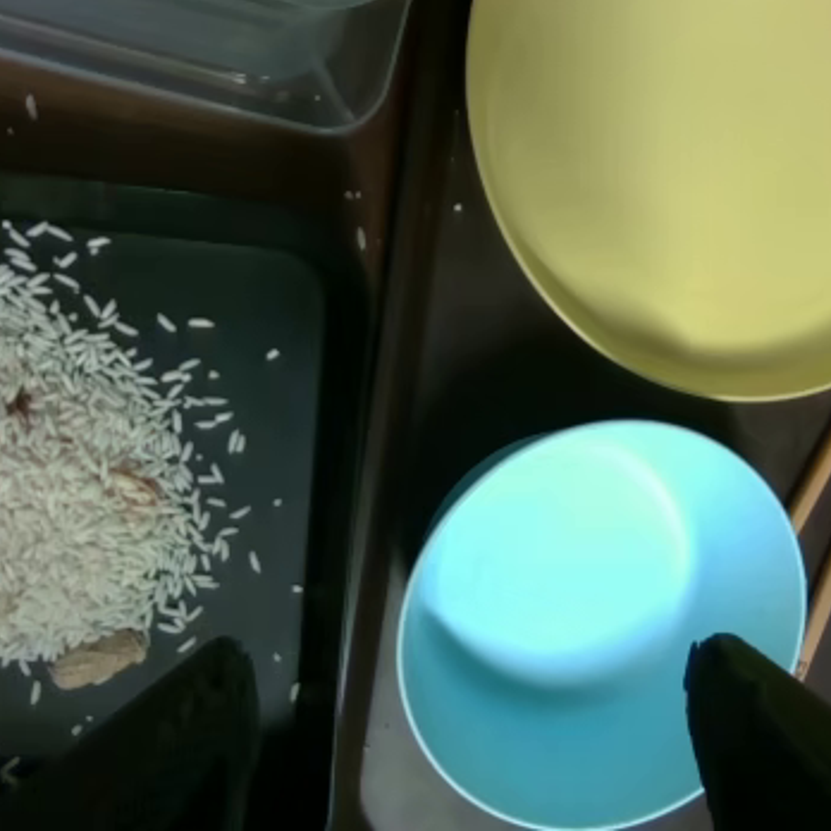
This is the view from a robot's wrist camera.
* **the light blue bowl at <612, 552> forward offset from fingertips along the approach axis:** 5.5 in
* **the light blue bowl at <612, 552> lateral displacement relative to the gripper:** Right: 1.9 in
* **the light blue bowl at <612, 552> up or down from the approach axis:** Down
